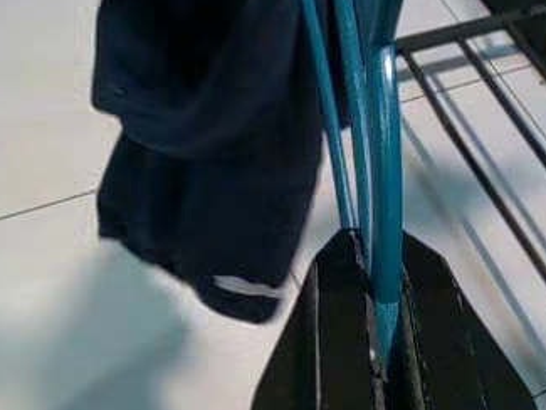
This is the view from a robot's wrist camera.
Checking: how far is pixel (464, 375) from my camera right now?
about 7.2 cm
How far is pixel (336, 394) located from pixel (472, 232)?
about 97.3 cm
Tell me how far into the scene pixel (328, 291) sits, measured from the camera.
about 8.0 cm
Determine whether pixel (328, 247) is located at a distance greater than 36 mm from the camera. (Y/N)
Y
